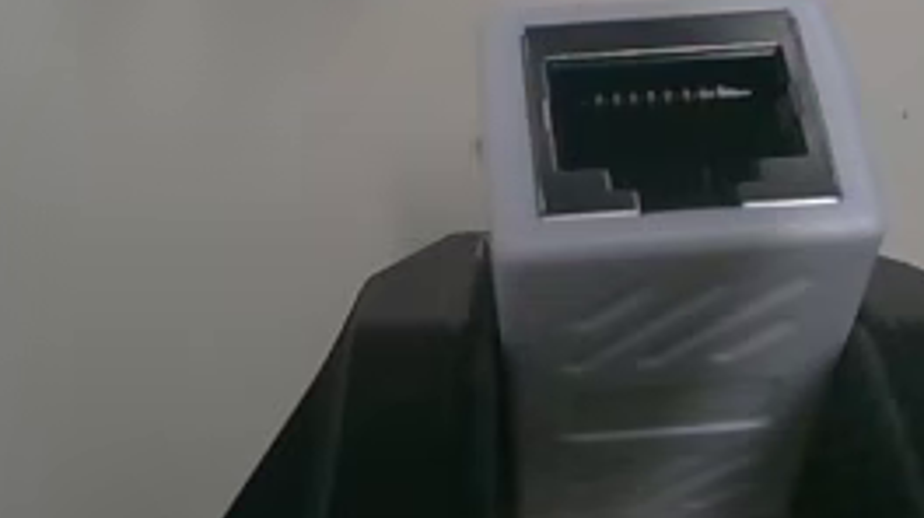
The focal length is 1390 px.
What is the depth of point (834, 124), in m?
0.076
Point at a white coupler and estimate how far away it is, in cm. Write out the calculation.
Position in the image: (673, 257)
Edge pixels: (496, 275), (877, 255)
Size in the image = sqrt((877 - 496)^2 + (275 - 255)^2) = 382 px
Physical size: about 2.0 cm
Distance from the camera = focal length * physical size / size in the image = 1390 * 2.0 / 382 = 7.3 cm
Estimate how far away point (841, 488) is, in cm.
7.9
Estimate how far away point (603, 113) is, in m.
0.079
